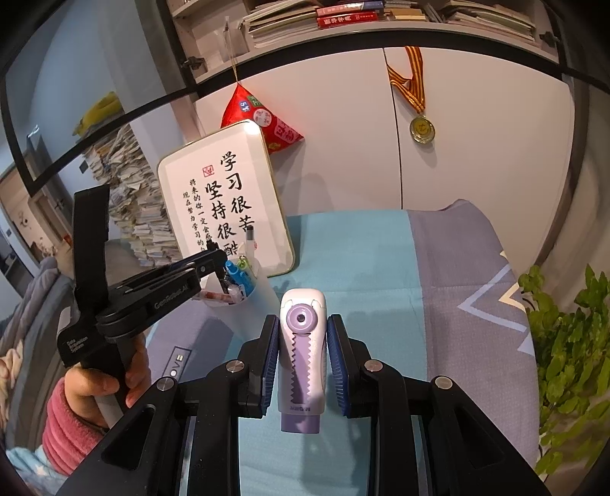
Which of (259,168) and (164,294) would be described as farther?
(259,168)

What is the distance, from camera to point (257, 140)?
302mm

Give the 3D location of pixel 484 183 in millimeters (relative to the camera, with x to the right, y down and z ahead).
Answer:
(471, -201, 451)

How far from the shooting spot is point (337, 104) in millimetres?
447

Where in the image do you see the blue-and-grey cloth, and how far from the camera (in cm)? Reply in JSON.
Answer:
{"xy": [458, 267], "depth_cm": 28.6}

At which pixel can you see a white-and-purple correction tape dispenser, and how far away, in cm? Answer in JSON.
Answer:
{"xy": [303, 343], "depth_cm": 11.1}

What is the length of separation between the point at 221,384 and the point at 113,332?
92 mm

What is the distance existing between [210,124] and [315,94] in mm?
319

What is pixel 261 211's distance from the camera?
1.104 ft

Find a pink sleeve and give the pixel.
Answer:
(65,435)

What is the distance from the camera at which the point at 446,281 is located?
0.278 m

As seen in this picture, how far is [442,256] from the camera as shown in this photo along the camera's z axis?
0.309 meters

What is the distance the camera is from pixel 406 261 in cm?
32.3

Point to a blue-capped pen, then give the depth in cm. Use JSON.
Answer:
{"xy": [238, 277], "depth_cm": 20.6}

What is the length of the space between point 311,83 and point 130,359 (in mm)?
578

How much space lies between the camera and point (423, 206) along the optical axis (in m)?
0.571

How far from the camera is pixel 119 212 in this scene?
1.117 metres

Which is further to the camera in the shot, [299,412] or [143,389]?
[143,389]

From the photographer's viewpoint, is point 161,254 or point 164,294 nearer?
point 164,294

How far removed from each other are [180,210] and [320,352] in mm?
340

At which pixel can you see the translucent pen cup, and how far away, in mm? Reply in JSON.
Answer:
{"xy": [252, 290], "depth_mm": 228}

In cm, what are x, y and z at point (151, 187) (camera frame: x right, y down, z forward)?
(-66.9, -32.4, 85.0)
